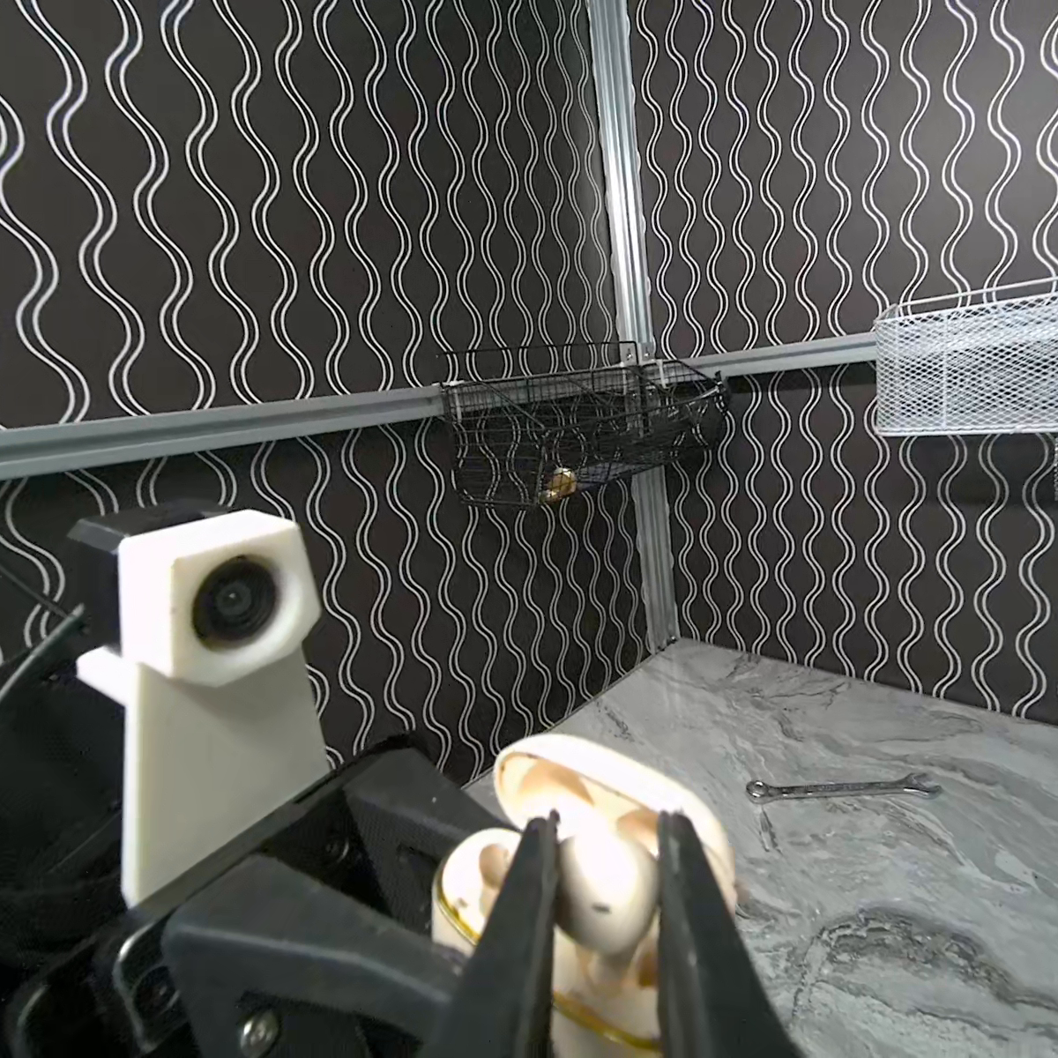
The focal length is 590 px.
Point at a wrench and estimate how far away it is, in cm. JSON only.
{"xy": [915, 784], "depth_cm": 56.4}
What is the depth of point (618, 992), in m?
0.083
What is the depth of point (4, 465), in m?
0.386
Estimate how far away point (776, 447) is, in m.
0.816
